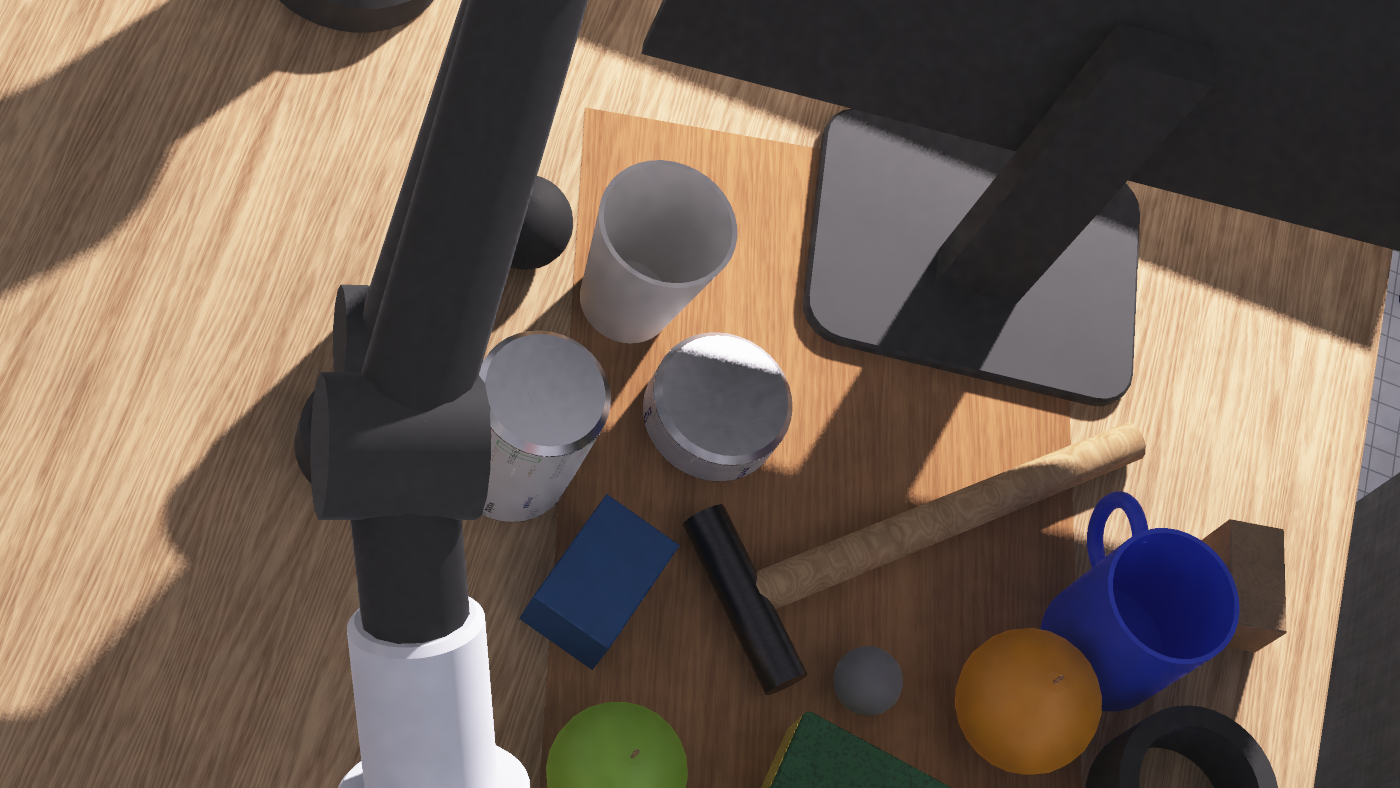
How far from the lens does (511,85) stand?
0.801m

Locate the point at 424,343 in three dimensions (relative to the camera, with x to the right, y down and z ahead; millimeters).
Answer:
(-96, -18, 809)

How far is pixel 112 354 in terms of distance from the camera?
51.64 inches

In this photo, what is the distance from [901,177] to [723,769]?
41.1cm

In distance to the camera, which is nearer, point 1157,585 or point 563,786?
point 563,786

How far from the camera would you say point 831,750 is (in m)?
1.295

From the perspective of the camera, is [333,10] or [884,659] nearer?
[884,659]

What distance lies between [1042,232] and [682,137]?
0.783 feet

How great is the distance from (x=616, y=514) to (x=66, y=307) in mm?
332

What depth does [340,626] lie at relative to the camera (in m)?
1.284

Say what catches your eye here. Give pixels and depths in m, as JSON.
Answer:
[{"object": "can", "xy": [717, 407], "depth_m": 1.361}, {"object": "ball", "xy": [868, 681], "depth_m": 1.314}]

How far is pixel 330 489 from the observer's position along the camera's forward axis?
804 millimetres

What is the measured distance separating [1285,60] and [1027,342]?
0.281m

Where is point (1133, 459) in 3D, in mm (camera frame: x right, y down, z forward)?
(269, 41, 1445)

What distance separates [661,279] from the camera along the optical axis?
1.420m

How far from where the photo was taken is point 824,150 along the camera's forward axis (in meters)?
1.485

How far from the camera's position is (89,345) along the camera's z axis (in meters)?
1.310
